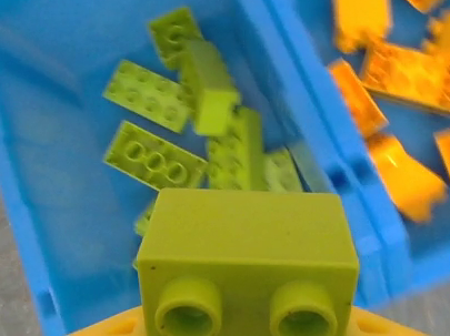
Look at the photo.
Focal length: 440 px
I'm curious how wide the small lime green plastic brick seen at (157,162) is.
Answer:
3.2 cm.
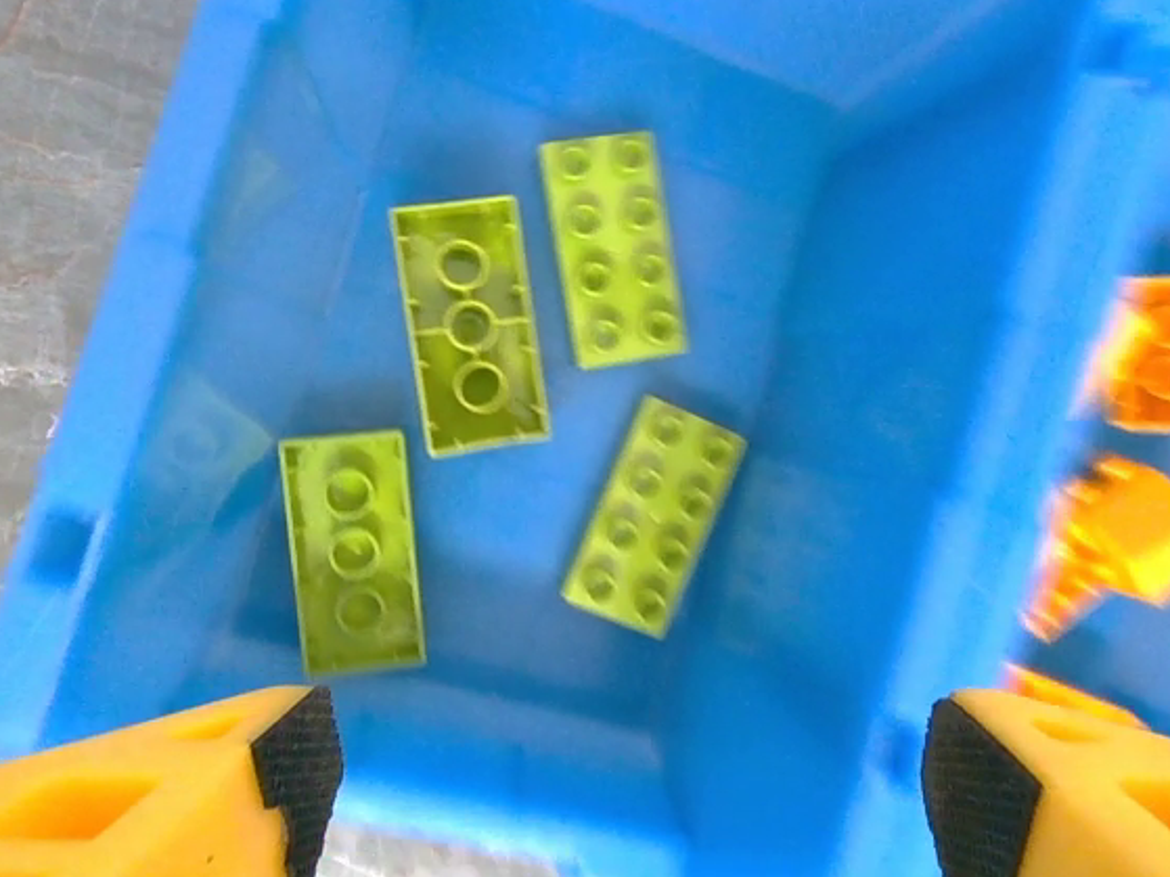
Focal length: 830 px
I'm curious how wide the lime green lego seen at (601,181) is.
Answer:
3.2 cm.
